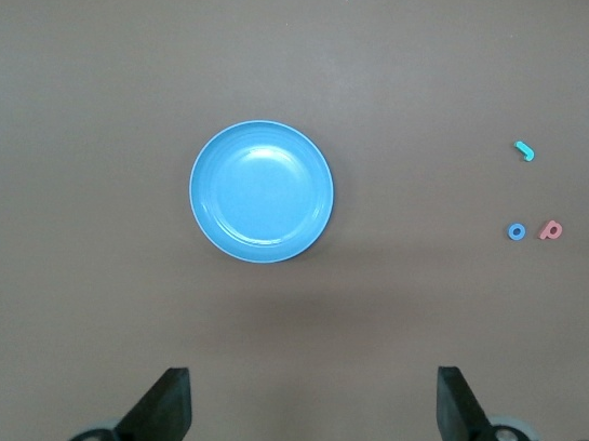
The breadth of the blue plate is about 19.5 cm.
